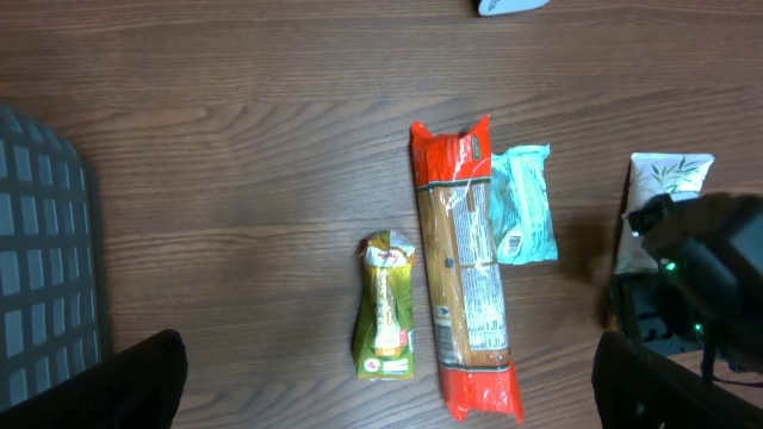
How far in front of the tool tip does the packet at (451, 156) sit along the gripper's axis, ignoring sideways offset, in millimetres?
About 289 millimetres.
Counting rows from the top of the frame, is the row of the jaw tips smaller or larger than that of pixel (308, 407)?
Smaller.
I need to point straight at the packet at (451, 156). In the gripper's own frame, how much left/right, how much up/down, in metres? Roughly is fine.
Right by 0.07 metres, then down by 0.04 metres.
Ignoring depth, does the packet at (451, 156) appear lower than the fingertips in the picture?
No.
